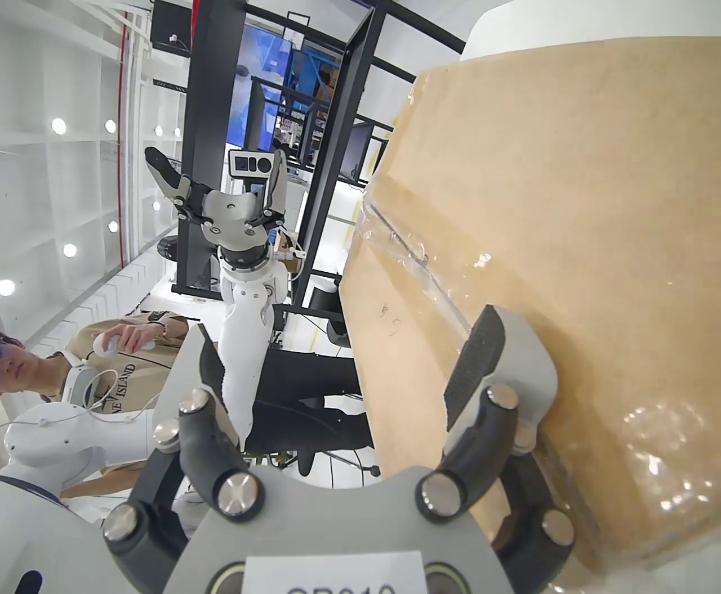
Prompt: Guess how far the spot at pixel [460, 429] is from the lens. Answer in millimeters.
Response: 71 millimeters

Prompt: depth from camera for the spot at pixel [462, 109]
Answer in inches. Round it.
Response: 7 inches

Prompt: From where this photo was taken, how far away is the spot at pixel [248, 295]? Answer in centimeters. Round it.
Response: 41 centimeters

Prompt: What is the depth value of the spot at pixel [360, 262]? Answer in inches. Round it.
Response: 11 inches

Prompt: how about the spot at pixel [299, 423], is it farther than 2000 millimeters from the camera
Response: nope

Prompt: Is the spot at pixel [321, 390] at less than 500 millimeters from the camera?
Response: nope

